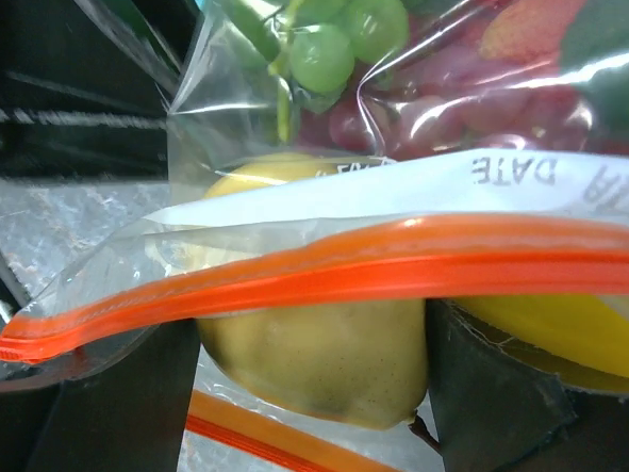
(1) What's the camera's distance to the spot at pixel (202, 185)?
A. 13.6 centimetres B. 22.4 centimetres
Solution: A
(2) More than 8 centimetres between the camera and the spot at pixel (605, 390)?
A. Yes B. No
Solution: B
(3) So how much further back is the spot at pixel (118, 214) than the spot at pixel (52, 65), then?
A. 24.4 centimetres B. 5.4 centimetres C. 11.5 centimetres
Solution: C
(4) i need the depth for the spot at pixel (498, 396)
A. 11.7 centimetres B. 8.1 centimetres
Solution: B
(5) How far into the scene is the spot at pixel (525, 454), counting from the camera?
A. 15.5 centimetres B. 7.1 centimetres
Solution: B
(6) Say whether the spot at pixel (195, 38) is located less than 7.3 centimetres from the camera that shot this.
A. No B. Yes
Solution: A
